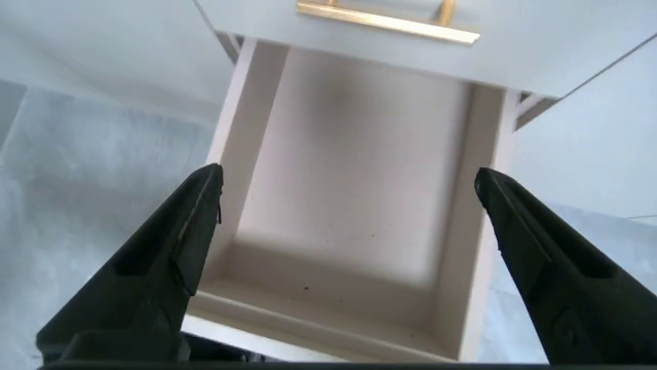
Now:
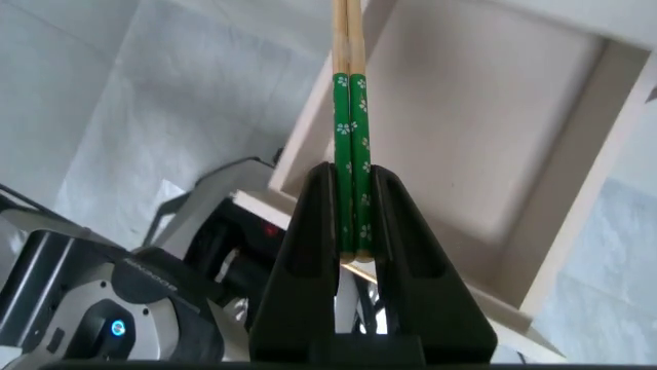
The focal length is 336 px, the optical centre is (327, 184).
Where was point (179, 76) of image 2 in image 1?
[77, 167]
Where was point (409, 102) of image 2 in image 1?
[314, 161]
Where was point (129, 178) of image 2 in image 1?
[25, 292]
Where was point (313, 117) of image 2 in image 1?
hidden
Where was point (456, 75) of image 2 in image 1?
[353, 128]
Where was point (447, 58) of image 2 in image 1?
[341, 113]
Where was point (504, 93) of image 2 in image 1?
[401, 138]
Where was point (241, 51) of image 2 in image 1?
[145, 132]
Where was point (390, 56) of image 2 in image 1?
[287, 119]
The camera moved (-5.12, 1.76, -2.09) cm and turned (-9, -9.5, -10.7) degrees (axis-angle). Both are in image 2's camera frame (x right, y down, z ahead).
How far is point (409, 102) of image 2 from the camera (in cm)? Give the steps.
Same point in image 1: (314, 161)
Lens distortion: small
Without the rotation = (314, 161) rotated by (9, 9.5, 10.7) degrees = (380, 110)
Disparity in x = 380 - 409 = -29 px
Pixels from centre = 380 - 327 = 53 px
Depth = (focal length * move right - pixels from centre * move ahead) / disparity = (336 * (-5.12) - 53 * (-2.09)) / (-29) = (-1720.32 - (-110.77)) / (-29) = -1609.55 / (-29) = 55.5 cm
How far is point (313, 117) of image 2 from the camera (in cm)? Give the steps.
Same point in image 1: hidden, so can't triangulate
Depth by eye: about 43.4 cm
